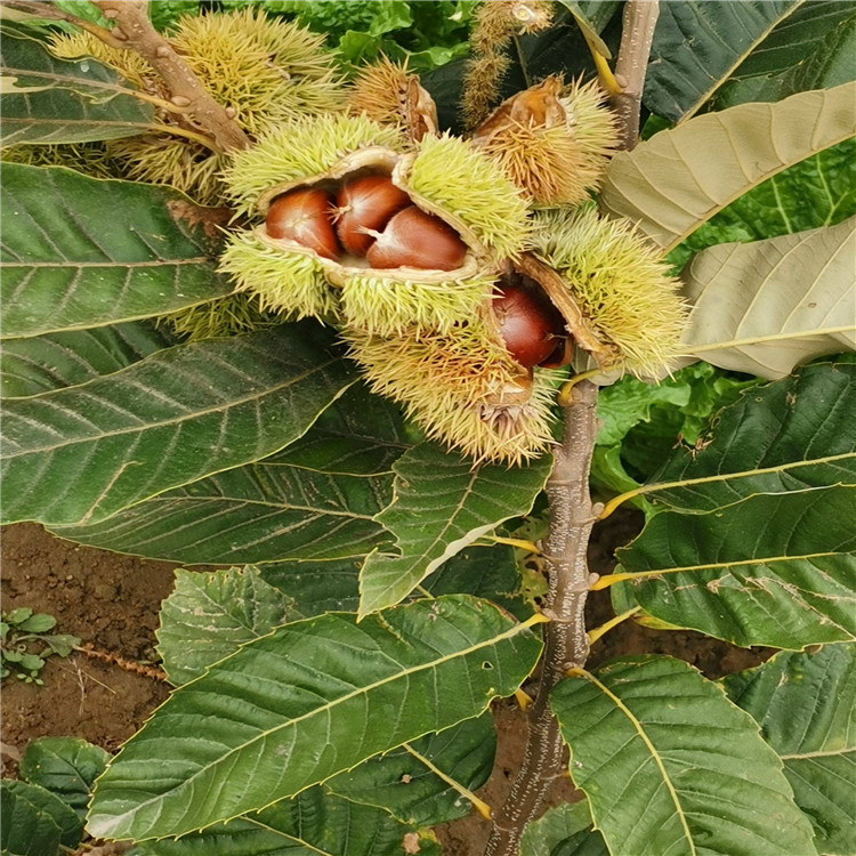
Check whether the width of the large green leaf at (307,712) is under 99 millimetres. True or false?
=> true
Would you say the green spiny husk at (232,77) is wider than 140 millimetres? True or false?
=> false
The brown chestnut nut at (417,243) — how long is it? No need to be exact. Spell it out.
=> twenty-seven millimetres
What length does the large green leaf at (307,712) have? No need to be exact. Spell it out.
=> one hundred fifty-nine millimetres
